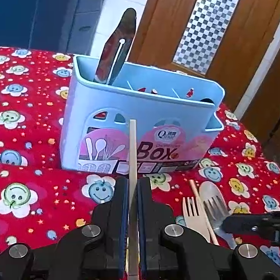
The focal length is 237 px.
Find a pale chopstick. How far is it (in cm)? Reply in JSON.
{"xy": [132, 152], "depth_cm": 13.7}
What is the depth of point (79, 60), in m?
0.23
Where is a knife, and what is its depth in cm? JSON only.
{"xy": [117, 48], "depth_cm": 17.0}
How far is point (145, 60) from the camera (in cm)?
164.2
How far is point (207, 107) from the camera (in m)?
0.24
